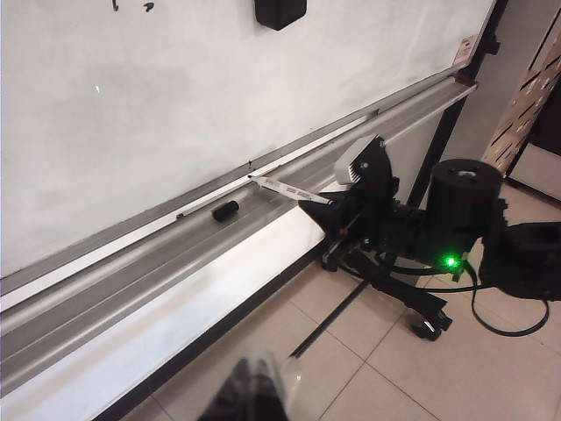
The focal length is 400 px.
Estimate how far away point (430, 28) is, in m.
0.747
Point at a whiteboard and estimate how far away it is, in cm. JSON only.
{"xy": [131, 105], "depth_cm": 34.3}
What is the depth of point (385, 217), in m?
0.439
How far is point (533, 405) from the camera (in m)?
1.389
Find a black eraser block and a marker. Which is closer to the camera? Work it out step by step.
Black eraser block: at (273, 13), depth: about 38.3 cm
Marker: at (283, 189), depth: about 52.1 cm
Depths: 38.3 < 52.1
Closer: black eraser block
